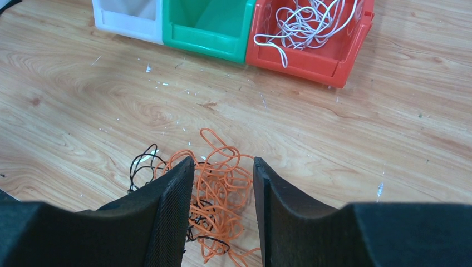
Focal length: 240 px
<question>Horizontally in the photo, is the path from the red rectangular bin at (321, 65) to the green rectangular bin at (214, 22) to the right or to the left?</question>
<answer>left</answer>
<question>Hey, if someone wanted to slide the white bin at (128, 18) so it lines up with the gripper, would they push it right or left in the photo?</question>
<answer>right</answer>
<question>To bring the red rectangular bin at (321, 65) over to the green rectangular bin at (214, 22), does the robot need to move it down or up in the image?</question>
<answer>up</answer>
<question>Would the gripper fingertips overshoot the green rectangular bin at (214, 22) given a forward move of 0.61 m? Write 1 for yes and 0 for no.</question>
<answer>1</answer>
